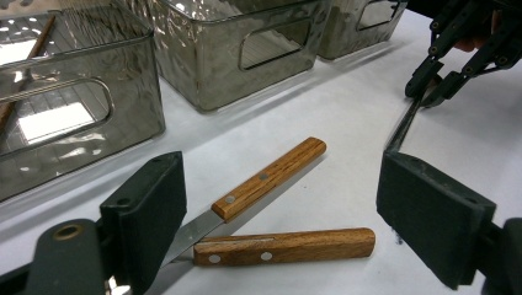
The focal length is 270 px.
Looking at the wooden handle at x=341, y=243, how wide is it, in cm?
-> 1.5 centimetres
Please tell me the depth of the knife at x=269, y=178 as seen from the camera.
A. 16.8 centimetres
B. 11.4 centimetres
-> A
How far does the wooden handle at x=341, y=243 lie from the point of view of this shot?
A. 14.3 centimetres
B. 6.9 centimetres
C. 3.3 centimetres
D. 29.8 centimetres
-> A
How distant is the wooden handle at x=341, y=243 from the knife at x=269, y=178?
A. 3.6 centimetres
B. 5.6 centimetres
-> B
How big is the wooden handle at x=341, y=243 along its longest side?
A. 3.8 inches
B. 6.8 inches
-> A
